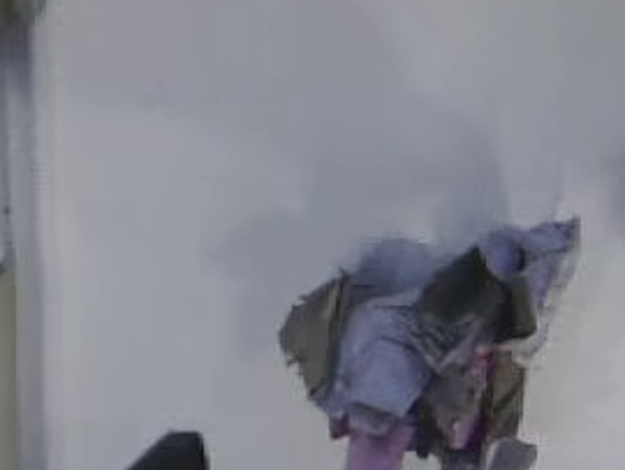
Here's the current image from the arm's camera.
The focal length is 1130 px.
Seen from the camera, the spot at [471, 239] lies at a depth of 6.6 in.
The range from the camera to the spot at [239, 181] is 6.7 in.
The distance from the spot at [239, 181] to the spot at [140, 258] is 0.8 in.
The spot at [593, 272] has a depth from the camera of 6.6 in.
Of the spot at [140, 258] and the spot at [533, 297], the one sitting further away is the spot at [140, 258].
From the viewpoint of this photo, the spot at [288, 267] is 6.8 in away.
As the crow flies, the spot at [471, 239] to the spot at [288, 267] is 1.1 in.
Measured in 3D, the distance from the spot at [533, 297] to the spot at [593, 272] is 1.1 in.
